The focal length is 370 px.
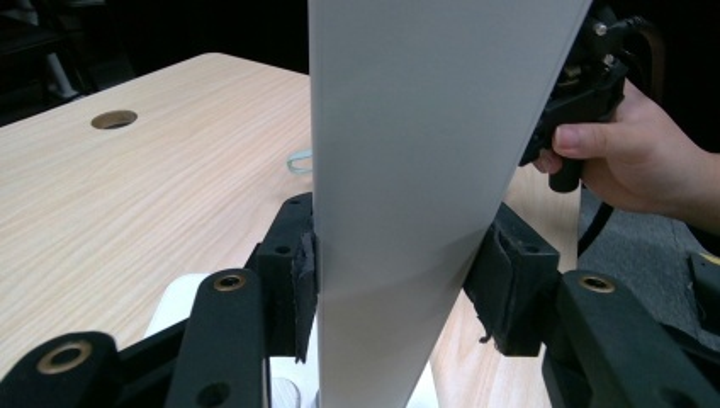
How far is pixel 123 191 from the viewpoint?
13.42 inches

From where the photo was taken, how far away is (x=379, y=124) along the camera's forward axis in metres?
0.07

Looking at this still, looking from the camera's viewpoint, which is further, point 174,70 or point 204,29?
point 204,29

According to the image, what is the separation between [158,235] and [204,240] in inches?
1.52

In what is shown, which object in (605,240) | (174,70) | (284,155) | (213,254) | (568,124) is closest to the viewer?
(568,124)

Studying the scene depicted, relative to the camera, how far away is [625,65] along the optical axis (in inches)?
9.41

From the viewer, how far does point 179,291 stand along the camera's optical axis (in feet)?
0.82

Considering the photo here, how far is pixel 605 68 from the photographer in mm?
228

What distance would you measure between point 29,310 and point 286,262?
271 mm

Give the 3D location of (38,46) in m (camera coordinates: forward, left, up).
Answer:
(1.216, 1.068, 0.522)

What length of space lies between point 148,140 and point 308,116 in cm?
18.6

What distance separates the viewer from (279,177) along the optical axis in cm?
37.1

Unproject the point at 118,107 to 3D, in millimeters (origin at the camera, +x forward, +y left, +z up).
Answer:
(464, 307, 122)

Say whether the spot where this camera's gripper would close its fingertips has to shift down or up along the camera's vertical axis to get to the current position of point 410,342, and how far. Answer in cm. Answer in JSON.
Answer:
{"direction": "down", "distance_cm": 3.7}

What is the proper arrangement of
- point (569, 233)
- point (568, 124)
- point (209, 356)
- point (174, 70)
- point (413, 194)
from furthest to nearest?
point (174, 70)
point (569, 233)
point (568, 124)
point (413, 194)
point (209, 356)

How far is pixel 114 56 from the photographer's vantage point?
2.15 meters

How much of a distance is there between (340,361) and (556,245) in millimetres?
260

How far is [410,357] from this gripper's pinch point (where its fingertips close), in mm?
49

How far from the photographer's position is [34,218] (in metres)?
0.31

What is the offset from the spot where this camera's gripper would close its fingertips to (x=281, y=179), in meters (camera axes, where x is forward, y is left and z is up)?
(0.256, 0.089, 0.032)

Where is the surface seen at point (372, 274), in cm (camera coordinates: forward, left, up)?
(9.2, -0.3, -1.8)

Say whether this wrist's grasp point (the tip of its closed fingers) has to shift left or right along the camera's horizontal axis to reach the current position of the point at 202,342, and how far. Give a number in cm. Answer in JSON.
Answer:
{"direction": "left", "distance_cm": 3.3}

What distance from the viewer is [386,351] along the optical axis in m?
0.12

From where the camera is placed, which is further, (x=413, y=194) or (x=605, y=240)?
(x=605, y=240)

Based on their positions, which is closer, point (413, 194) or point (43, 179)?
point (413, 194)

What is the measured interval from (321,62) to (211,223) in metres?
0.28

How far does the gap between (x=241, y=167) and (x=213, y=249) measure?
0.11 m
